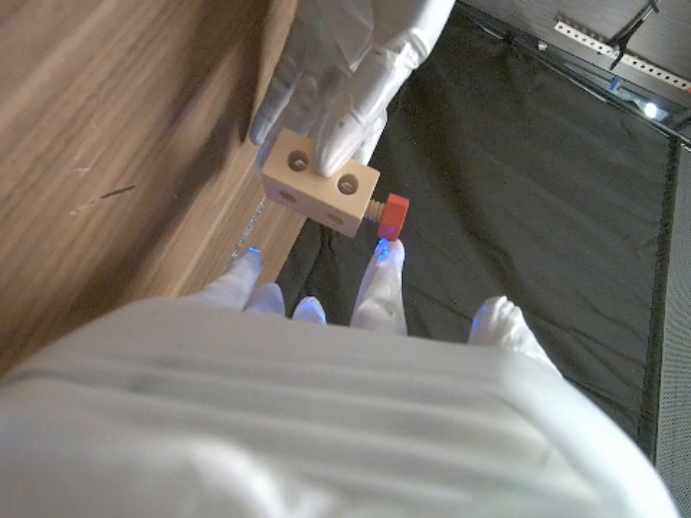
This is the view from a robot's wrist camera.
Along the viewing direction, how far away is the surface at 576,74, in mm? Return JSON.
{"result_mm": 943}
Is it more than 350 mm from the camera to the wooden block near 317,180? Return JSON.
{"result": false}
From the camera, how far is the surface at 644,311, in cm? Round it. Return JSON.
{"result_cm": 74}
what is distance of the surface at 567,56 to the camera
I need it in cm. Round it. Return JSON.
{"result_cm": 188}
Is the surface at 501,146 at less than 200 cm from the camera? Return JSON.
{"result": true}
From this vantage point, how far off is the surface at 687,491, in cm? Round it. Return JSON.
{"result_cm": 105}
